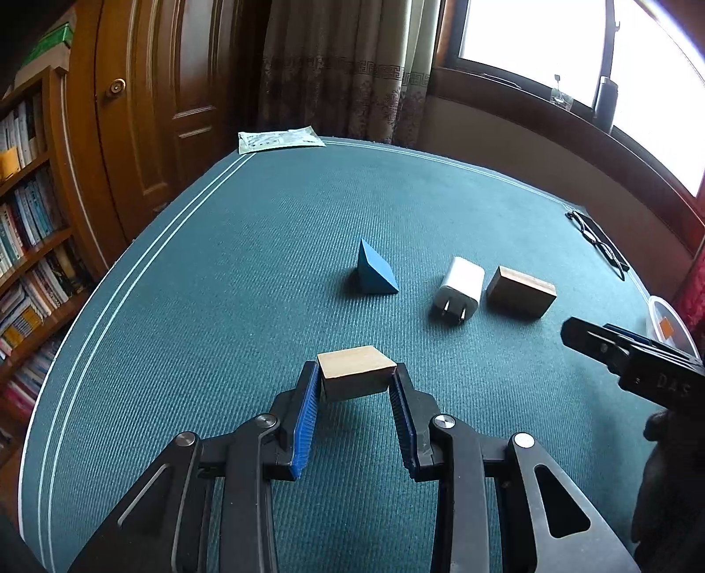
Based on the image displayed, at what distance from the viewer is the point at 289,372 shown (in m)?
0.144

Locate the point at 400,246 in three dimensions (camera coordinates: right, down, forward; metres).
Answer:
(0.042, -0.046, 0.235)

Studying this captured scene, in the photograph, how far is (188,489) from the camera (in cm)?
4.6

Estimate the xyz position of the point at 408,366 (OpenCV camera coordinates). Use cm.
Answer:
(3.3, 4.0, 15.6)

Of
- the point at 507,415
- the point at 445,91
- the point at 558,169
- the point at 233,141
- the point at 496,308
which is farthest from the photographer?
the point at 233,141

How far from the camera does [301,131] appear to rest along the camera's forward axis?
445 mm

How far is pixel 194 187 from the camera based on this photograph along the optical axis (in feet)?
0.902

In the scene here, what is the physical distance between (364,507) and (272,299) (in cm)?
13.8

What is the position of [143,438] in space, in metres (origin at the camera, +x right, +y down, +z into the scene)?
(-0.113, 0.075, 0.099)

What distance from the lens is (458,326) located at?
0.590 feet

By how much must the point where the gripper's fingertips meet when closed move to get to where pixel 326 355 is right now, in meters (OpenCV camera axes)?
(-0.012, -0.007, -0.001)

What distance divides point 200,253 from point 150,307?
2.54 inches

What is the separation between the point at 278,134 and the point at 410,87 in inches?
21.10

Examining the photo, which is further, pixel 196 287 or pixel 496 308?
pixel 496 308

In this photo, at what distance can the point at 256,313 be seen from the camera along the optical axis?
0.551 ft

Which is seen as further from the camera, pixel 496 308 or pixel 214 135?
pixel 214 135

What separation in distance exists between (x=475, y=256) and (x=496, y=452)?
0.211 meters

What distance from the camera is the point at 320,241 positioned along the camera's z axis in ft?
0.739

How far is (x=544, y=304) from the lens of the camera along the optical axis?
187 mm

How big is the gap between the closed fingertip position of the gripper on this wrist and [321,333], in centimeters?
4.1

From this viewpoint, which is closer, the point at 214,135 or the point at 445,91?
the point at 445,91

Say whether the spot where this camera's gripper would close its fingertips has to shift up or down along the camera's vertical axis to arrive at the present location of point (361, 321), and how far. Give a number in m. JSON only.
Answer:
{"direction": "up", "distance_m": 0.020}

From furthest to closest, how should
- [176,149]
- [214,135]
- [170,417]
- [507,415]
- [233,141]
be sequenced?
1. [233,141]
2. [214,135]
3. [176,149]
4. [507,415]
5. [170,417]

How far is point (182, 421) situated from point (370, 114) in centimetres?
90.6

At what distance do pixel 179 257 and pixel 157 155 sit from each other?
90.3cm

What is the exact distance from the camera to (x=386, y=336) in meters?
0.168

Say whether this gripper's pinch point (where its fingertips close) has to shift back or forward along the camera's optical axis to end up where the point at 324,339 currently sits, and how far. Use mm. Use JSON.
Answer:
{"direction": "forward", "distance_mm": 31}
